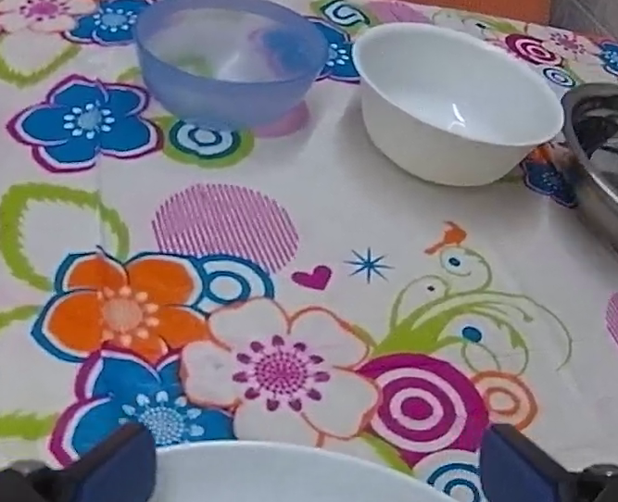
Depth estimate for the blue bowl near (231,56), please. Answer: Depth: 39.5 centimetres.
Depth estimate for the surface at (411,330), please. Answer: Depth: 28.5 centimetres.
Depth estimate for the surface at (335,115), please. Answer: Depth: 38.8 centimetres.
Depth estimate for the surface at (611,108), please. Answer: Depth: 39.4 centimetres.
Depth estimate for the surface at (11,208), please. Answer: Depth: 28.6 centimetres.
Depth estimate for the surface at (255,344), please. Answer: Depth: 26.3 centimetres.
